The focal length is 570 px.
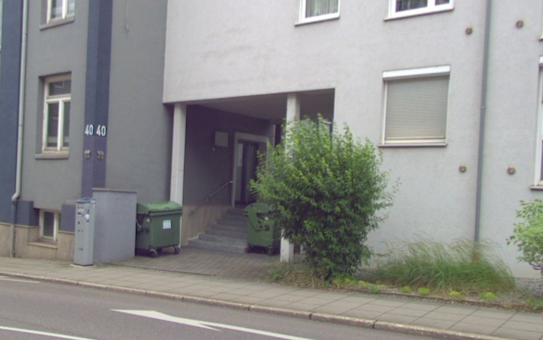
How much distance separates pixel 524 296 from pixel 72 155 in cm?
1108

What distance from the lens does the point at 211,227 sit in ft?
61.3

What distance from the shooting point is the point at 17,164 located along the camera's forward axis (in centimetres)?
1629

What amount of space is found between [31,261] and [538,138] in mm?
12733

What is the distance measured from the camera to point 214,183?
19.1 metres

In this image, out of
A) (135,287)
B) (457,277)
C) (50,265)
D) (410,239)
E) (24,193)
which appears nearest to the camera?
(457,277)

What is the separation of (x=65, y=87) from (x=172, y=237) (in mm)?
6487

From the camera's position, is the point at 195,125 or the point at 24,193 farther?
the point at 195,125

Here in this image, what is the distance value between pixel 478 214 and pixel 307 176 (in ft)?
12.1

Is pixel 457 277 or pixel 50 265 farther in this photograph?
pixel 50 265

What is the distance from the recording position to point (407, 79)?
1315 cm

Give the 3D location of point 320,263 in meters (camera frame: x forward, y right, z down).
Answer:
(11.18, 0.90, 1.75)

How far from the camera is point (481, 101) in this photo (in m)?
12.2

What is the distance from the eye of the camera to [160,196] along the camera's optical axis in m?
16.8

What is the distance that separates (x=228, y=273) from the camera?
41.3ft

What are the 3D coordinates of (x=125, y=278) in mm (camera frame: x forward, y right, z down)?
(12070, -3185, 2300)

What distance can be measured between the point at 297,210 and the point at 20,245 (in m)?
9.35

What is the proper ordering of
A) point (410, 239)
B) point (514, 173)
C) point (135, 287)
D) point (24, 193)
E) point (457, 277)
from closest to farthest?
point (457, 277) → point (135, 287) → point (514, 173) → point (410, 239) → point (24, 193)

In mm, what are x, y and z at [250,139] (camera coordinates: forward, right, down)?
(20730, -798, -1069)

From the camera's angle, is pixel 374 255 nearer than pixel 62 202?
Yes

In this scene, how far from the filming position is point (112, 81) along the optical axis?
597 inches

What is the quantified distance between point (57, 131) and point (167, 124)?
377 cm

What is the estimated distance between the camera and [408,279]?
35.1 feet
